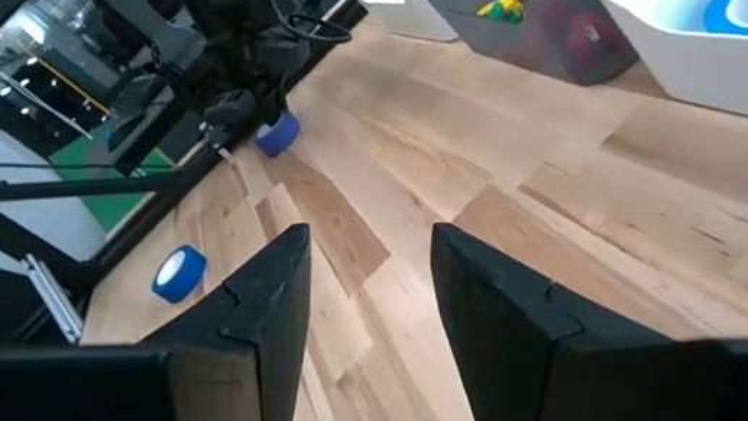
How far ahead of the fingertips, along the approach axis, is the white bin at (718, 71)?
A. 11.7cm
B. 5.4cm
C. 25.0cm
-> A
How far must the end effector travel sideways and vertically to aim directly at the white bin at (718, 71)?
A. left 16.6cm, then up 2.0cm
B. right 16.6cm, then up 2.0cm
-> B
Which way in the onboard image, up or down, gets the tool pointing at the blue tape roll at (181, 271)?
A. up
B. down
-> B
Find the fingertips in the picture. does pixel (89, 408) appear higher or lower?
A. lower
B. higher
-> A
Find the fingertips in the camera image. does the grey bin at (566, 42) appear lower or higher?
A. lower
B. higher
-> B
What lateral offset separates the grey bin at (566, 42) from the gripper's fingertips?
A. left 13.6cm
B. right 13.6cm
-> B
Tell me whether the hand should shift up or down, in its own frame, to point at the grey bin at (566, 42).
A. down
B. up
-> B
